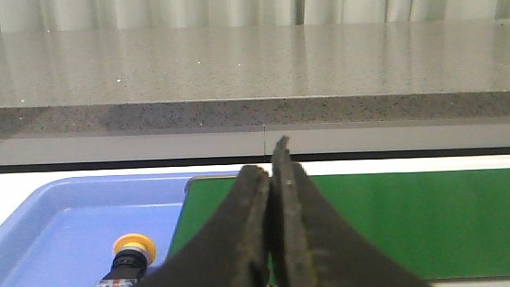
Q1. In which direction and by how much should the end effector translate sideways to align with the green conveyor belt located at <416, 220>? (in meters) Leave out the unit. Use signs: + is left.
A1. -0.12

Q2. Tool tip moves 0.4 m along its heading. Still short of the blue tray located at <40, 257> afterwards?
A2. Nope.

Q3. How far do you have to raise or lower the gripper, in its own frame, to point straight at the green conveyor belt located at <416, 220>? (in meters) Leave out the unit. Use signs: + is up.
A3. -0.15

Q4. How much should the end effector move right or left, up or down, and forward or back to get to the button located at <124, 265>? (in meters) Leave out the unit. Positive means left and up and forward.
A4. [0.12, -0.19, 0.20]

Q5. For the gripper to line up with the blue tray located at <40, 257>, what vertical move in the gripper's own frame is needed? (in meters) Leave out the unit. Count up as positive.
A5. -0.23

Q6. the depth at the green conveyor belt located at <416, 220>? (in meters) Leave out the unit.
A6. 0.37

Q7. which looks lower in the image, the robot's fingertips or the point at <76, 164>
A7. The robot's fingertips.

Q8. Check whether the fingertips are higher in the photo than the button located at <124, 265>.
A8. Yep.

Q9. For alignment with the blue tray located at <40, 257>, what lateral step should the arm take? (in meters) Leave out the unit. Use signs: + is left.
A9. 0.21

